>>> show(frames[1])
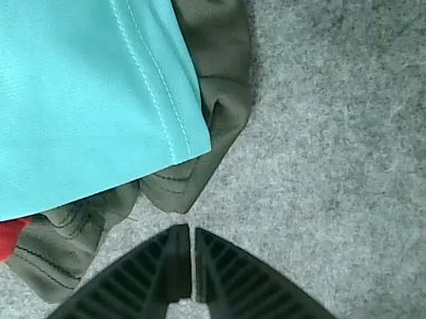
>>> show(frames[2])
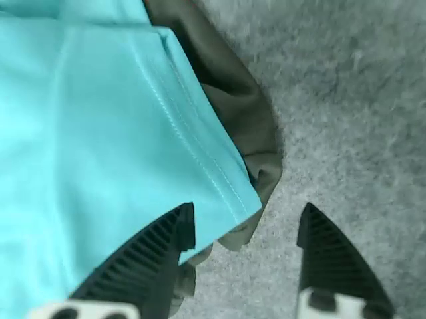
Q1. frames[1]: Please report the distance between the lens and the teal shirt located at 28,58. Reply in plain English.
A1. About 16.2 cm.

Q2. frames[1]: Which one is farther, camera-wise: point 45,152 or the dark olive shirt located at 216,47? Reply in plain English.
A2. I'd go with the dark olive shirt located at 216,47.

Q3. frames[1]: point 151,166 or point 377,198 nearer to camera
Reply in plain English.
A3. Point 151,166 is nearer the lens.

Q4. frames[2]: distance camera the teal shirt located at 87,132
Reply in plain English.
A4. I'd estimate 13.2 cm.

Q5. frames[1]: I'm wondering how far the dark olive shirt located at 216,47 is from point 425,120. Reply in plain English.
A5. 10.4 cm

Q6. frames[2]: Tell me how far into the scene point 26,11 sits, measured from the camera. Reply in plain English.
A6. Around 16.4 cm.

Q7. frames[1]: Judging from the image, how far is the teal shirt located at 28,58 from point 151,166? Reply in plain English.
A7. It's about 5.7 cm.

